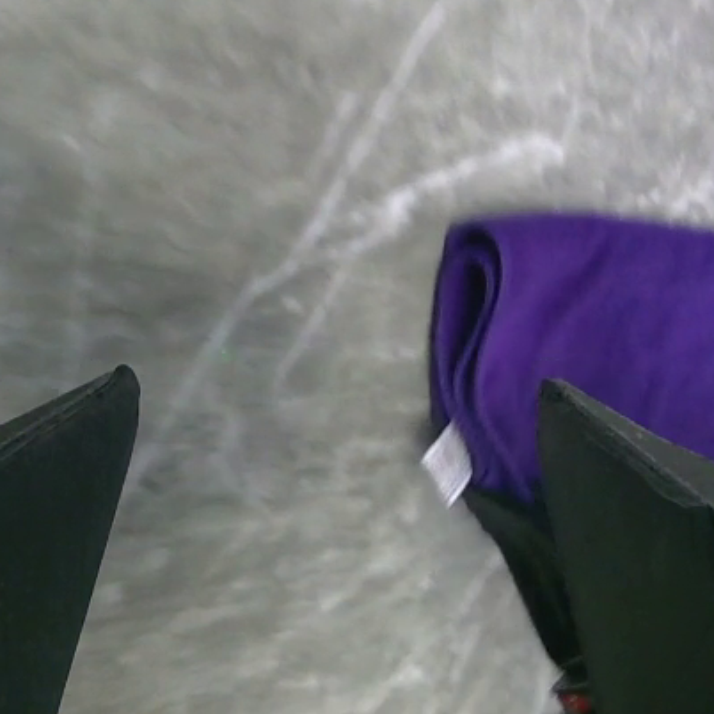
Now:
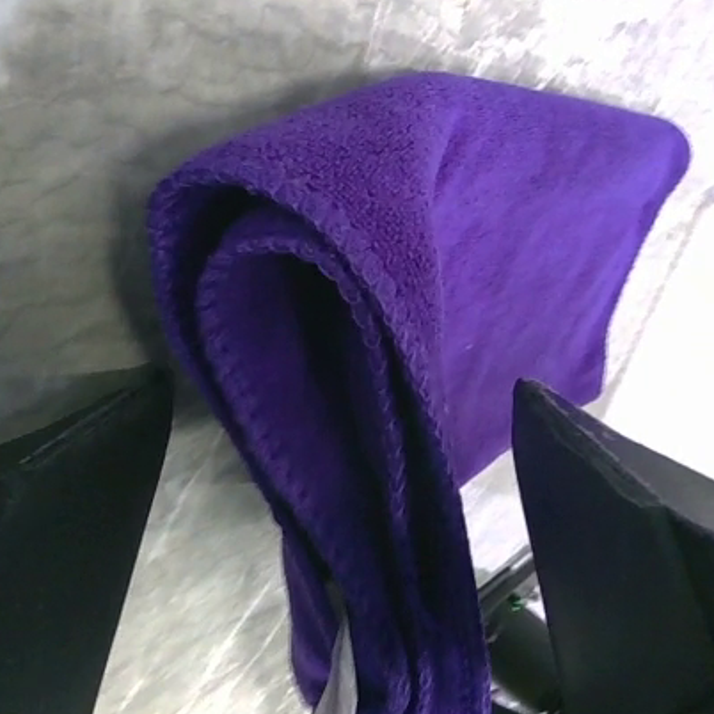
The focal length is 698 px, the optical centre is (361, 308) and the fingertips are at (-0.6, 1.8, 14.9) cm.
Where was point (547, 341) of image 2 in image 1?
out of view
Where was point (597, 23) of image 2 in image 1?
[707, 185]
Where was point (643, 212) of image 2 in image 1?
out of view
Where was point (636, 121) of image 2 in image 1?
out of view
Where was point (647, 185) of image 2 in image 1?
out of view
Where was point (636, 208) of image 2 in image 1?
out of view
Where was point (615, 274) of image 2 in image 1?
out of view
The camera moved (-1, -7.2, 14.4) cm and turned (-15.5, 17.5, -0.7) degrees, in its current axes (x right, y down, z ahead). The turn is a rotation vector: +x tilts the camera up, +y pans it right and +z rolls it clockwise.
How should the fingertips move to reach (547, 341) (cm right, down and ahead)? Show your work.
Match in image 1: out of view, so can't triangulate
Depth ~ 30.6 cm
Right of the camera = (x - centre x) * depth / focal length = (547 - 361) * 30.6 / 698 = 8.2 cm
Down from the camera = (y - centre y) * depth / focal length = (341 - 308) * 30.6 / 698 = 1.4 cm
From the fingertips = (right, down, depth) - fingertips = (8.2, 1.4, 30.6) - (-0.6, 1.8, 14.9) = (8.8, -0.4, 15.7) cm
Would closing now pinch that exact spot? no
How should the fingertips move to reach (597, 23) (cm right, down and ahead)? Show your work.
Match in image 1: (707, 185)
Lens distortion: small
Corrected for the turn = (707, 185) rotated by (15.5, -17.5, 0.7) degrees = (489, 1)
Parallax in x = 489 - 597 = -108 px
Pixels from centre = 489 - 361 = 128 px
Depth = (focal length * move right - pixels from centre * move ahead) / parallax = (698 * (-1) - 128 * 14.4) / (-108) = (-698 - 1843.2) / (-108) = -2541.2 / (-108) = 23.5 cm
Right of the camera = (x - centre x) * depth / focal length = (597 - 361) * 23.5 / 698 = 7.9 cm
Down from the camera = (y - centre y) * depth / focal length = (23 - 308) * 23.5 / 698 = -9.6 cm
From the fingertips = (right, down, depth) - fingertips = (7.9, -9.6, 23.5) - (-0.6, 1.8, 14.9) = (8.5, -11.4, 8.6) cm
Would closing now pinch that exact spot? no
